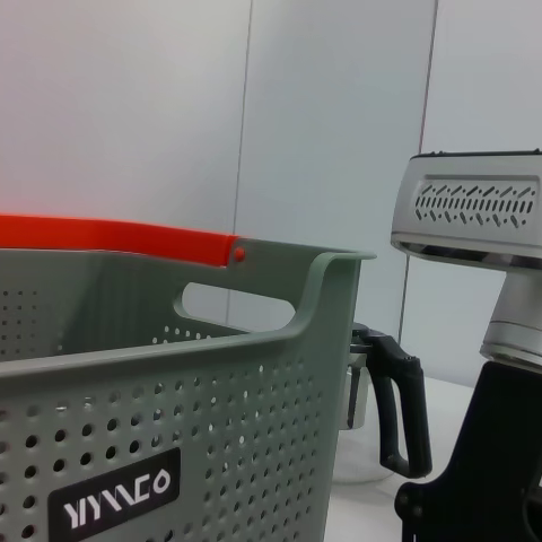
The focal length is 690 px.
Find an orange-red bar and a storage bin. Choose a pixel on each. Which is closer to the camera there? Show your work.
Orange-red bar: pixel (78, 232), depth ≈ 51.0 cm
Storage bin: pixel (156, 417), depth ≈ 26.4 cm
Depths: 26.4 < 51.0
Answer: storage bin
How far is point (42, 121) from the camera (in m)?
0.49
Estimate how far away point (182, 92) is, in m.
0.59
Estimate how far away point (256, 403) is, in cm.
31.2
